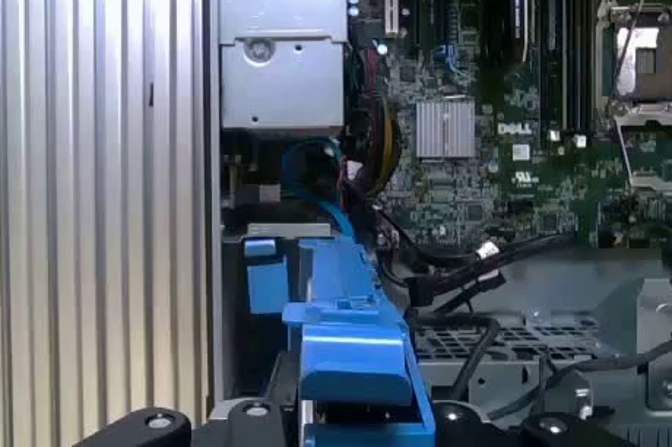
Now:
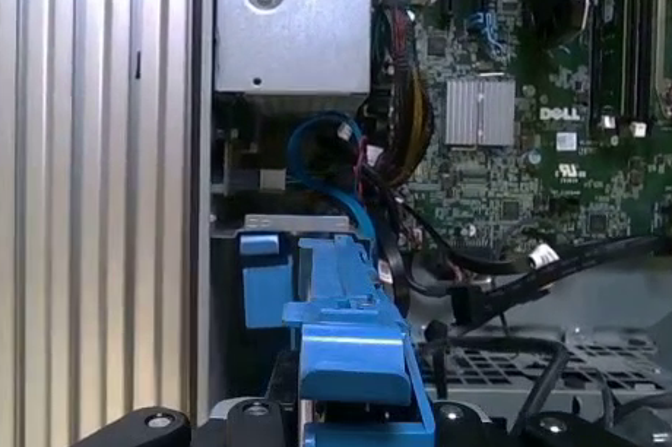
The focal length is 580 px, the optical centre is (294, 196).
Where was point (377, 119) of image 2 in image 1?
[357, 137]
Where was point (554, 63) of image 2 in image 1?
[508, 85]
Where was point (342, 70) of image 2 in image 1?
[322, 109]
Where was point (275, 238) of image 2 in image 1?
[272, 242]
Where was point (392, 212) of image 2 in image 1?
[369, 217]
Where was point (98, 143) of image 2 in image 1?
[118, 162]
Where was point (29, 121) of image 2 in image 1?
[59, 145]
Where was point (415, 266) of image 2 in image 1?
[395, 262]
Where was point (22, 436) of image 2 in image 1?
[58, 417]
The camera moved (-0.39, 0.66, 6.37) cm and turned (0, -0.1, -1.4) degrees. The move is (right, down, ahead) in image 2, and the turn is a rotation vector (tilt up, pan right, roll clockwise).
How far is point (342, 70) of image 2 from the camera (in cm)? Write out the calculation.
Match in image 1: (322, 109)
Lens distortion: small
With the camera's turn undone = (322, 109) rotated by (0, 0.1, 1.4) degrees = (325, 110)
Shift in y = 110 - 70 = 40 px
Pixels from centre = 110 - 196 = -86 px
Depth = (focal length × move down - pixels from centre × move ahead) / shift = (580 × 0.66 - (-86) × 6.37) / 40 = (382.8 - (-547.82)) / 40 = 930.62 / 40 = 23.3 cm
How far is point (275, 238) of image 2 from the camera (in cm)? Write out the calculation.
Match in image 1: (272, 242)
Lens distortion: small
With the camera's turn undone = (272, 242) rotated by (0, 0.1, 1.4) degrees = (272, 241)
Shift in x = 272 - 275 = -3 px, too small to triangulate
Depth by eye ≈ 24.3 cm
